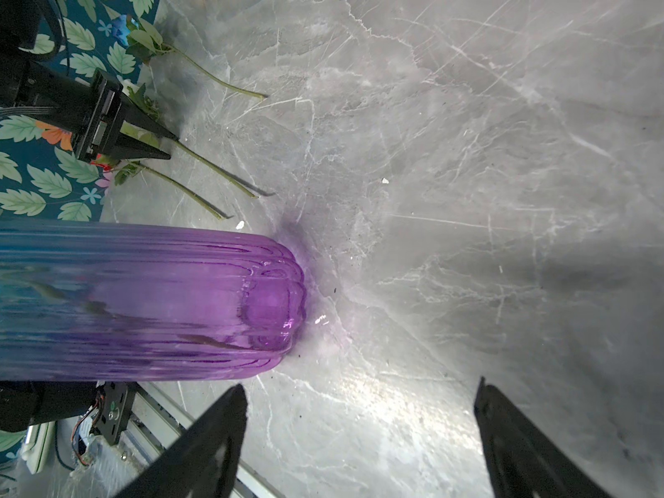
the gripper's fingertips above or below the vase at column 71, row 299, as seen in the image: below
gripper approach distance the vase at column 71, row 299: 2.1 inches
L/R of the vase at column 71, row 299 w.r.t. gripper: left
